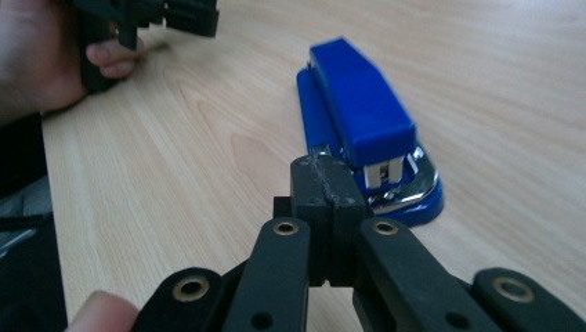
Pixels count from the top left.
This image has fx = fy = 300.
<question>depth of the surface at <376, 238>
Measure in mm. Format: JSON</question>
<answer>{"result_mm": 68}</answer>
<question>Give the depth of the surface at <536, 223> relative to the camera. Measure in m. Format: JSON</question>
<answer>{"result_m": 0.125}</answer>
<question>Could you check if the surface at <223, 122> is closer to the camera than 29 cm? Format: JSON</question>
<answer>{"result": true}</answer>
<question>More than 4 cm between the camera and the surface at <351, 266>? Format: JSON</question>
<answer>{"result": true}</answer>
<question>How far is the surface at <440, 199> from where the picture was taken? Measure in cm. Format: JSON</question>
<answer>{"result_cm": 13.4}</answer>
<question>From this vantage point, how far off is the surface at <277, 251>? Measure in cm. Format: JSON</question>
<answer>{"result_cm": 6.3}</answer>
